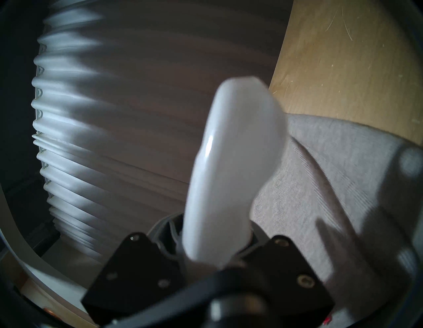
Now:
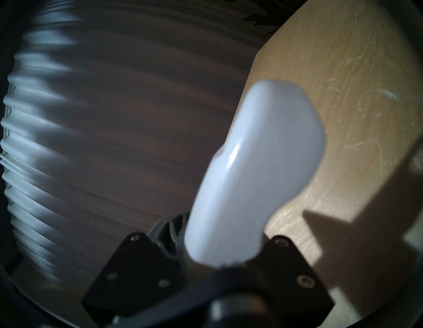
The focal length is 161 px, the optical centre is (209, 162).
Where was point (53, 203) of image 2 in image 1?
[93, 177]
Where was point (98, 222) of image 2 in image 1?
[136, 193]
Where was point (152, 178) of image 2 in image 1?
[188, 146]
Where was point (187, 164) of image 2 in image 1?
hidden
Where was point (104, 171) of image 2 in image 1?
[140, 141]
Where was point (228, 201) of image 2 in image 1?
moved
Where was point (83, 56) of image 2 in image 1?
[110, 27]
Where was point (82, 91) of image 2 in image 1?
[112, 62]
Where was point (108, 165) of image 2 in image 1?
[143, 134]
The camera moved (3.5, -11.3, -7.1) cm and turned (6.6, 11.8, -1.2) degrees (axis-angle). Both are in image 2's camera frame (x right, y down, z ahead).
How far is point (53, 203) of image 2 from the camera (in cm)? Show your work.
Same point in image 1: (93, 177)
Lens distortion: too large to triangulate
Depth ~ 121.0 cm
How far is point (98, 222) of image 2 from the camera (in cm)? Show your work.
Same point in image 1: (136, 193)
Lens distortion: too large to triangulate
Depth ~ 125.3 cm
